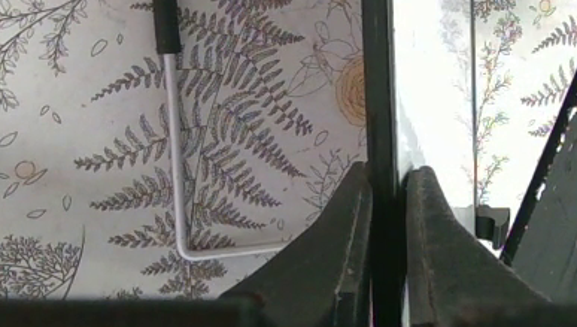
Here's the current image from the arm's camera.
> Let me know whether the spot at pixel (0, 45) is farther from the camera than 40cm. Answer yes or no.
No.
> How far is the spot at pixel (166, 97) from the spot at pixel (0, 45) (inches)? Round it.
3in.
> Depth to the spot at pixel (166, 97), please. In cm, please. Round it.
30cm.
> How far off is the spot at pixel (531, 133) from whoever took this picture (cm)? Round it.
35cm.
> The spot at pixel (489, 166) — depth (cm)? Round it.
35cm.
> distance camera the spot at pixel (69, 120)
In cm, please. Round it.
29cm.
